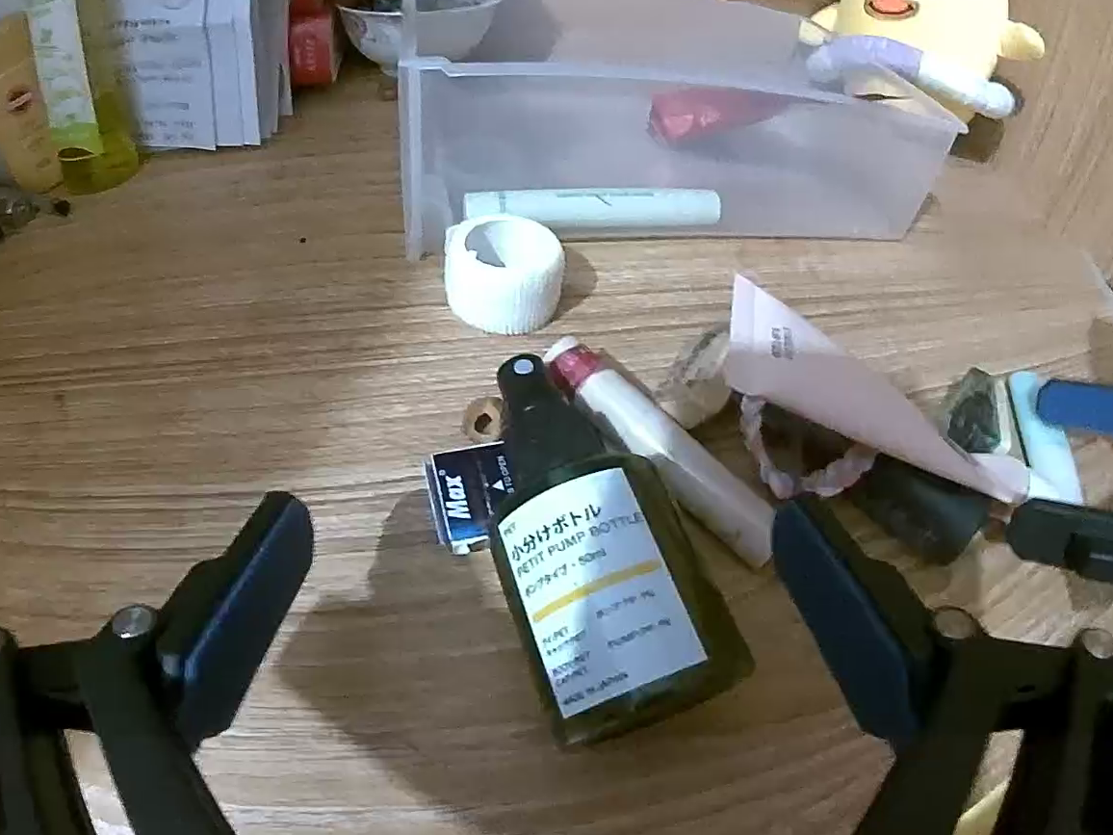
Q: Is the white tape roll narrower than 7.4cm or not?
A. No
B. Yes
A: B
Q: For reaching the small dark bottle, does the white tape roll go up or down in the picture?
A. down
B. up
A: A
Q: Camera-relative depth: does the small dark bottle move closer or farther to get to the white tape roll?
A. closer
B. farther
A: B
